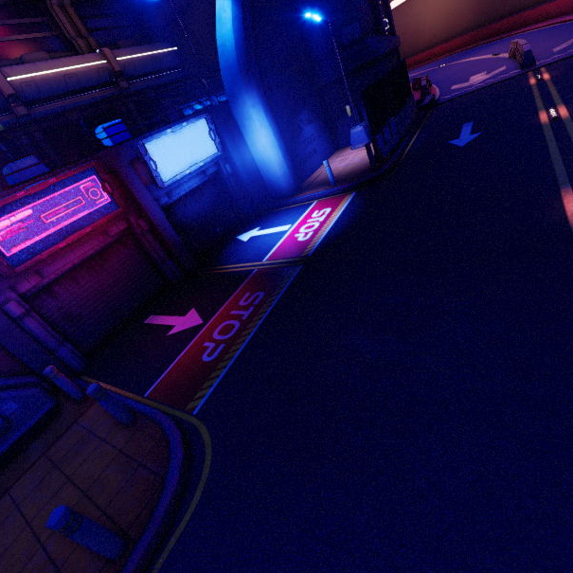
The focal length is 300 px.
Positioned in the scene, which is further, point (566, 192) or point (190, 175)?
point (190, 175)

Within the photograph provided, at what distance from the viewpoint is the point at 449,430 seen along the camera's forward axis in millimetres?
3609

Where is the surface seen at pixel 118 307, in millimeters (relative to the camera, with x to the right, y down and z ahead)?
(-5722, 700, 10441)

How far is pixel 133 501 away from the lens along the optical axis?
4.46 meters

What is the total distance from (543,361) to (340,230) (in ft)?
20.8

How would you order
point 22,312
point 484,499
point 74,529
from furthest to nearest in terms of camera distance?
point 22,312, point 74,529, point 484,499

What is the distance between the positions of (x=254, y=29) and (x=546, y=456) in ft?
53.3

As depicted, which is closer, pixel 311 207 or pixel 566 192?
pixel 566 192

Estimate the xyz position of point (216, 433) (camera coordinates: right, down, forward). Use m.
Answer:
(-1.15, 2.42, 5.06)

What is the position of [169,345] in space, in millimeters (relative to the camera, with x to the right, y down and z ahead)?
(-3100, 1544, 8082)

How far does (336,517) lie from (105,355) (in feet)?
27.3

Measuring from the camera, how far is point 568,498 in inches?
108

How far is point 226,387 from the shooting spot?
5.83m

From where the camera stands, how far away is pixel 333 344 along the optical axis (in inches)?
218

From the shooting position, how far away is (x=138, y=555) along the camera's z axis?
3803mm

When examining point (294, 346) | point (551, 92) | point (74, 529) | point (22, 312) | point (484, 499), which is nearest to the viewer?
point (484, 499)

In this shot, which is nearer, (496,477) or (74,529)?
(496,477)

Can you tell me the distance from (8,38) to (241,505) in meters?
19.1

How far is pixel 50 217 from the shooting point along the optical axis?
813 centimetres

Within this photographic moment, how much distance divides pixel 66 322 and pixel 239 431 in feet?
24.3

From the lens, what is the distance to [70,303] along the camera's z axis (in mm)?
9338

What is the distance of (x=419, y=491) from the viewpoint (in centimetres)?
327

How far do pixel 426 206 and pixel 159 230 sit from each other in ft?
28.5
